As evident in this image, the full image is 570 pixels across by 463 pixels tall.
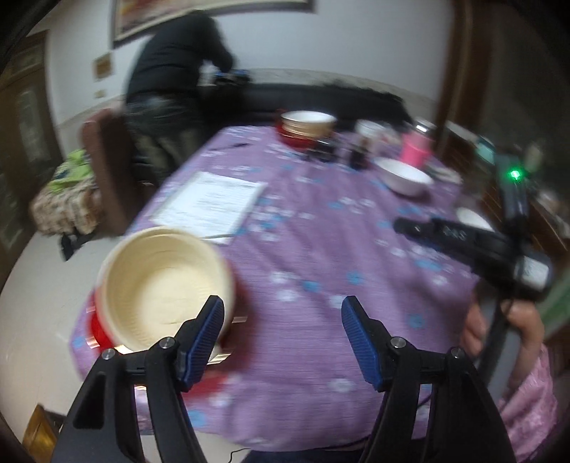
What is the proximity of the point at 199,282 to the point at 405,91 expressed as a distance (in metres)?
2.035

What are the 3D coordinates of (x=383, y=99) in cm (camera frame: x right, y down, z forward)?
(76.1, -107.6, 128.4)

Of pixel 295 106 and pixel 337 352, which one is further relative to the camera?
pixel 295 106

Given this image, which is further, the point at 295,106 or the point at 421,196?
the point at 295,106

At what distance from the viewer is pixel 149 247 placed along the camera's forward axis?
20.6 cm

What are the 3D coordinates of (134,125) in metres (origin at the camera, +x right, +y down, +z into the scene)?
(-0.661, -0.516, 0.708)

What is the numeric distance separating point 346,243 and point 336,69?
65.57 inches

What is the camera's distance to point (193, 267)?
22.5 centimetres

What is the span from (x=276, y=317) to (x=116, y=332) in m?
0.183

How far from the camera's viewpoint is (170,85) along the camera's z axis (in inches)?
24.98

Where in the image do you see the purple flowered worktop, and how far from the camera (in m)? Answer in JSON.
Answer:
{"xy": [321, 256], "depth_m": 0.331}

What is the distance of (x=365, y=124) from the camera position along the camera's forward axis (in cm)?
55.8

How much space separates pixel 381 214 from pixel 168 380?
43.7 centimetres

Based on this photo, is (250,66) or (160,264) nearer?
(160,264)

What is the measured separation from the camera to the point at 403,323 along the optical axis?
24.9 centimetres

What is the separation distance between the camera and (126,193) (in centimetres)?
115.4

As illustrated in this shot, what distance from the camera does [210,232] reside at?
0.348 metres

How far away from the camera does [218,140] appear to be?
644 mm
